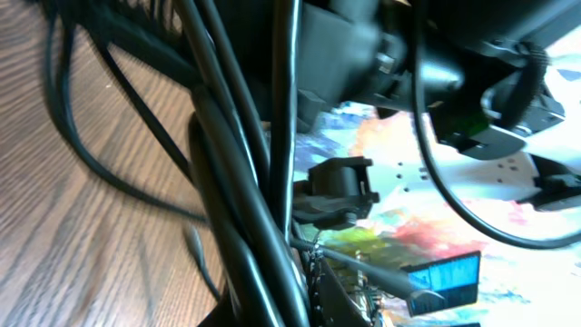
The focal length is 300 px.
1. how far is the spot at pixel (496, 58) from the spot at pixel (531, 178) in real life
Measure in mm.
288
2. Estimate the real-world distance between the spot at pixel (535, 196) and the spot at pixel (122, 289). Measure in mm.
465
3. whether the spot at pixel (192, 302) is farther from the viewer than the spot at pixel (535, 196)
True or false?
False
4. is the spot at pixel (421, 195) further away than 500mm from cam
True or false?
False
5. what depth is the spot at pixel (122, 289) at
Measure in mm.
214
